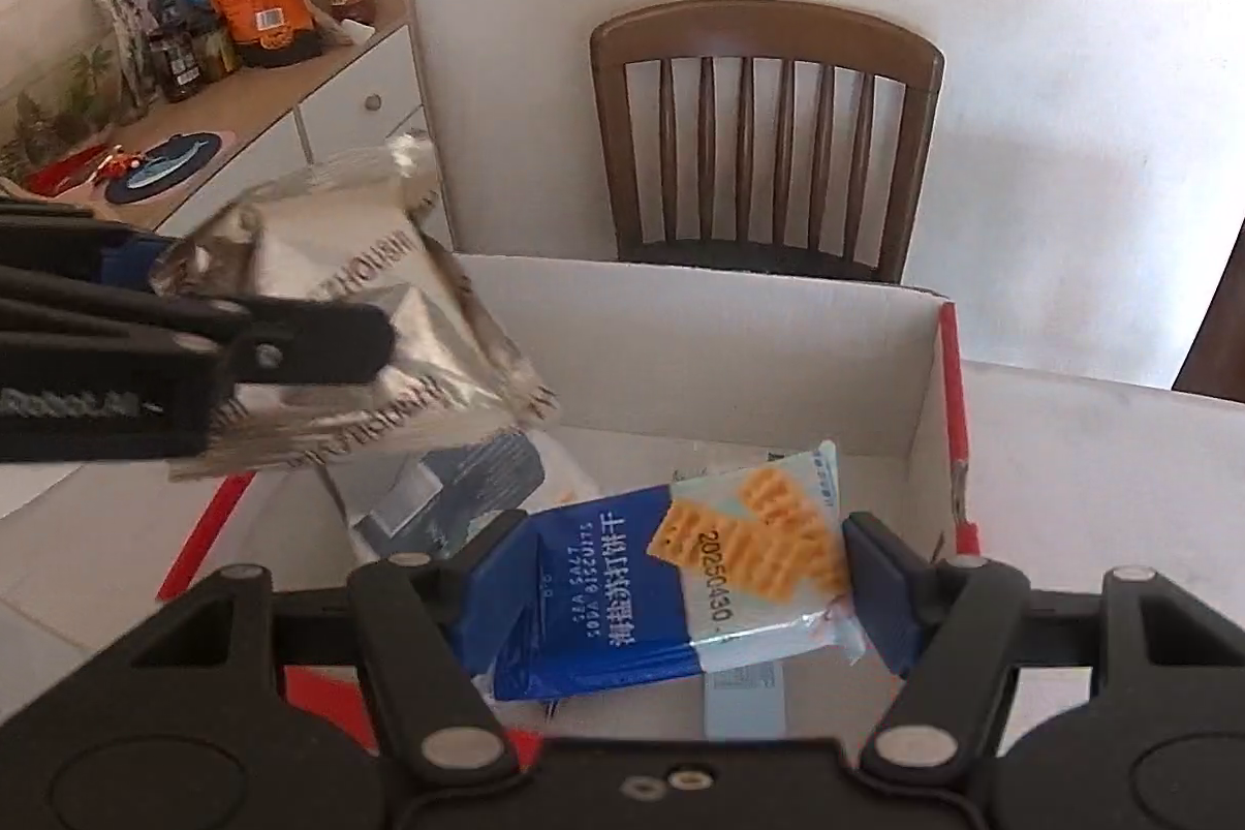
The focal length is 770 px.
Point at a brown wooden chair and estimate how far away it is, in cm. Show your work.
Pixel: (772, 137)
Endpoints: (599, 121), (928, 150)
Size in pixels = √((928 - 599)² + (150 - 121)²) = 330 px
Physical size ≈ 43.8 cm
Distance from the camera = focal length × physical size / size in pixels = 770 × 43.8 / 330 = 102.2 cm
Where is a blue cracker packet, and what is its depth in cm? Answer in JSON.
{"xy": [668, 587], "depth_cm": 13.3}
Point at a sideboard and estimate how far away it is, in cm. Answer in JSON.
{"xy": [297, 106], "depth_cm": 77.4}
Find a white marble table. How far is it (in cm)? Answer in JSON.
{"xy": [1123, 468], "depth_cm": 38.4}
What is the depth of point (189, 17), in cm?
82.6
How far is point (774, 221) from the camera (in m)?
1.11
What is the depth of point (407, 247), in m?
0.18
